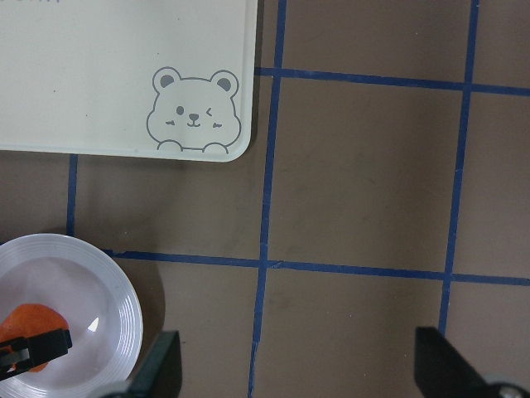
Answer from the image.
**quick check: the plate at (55, 271) left or right of the tool tip
(a) right
(b) left**
(b)

**Along the approach axis only, how far from the fingertips to the plate at (55, 271)?
(a) 3.0 cm
(b) 6.5 cm
(c) 14.1 cm
(d) 30.5 cm**
(d)

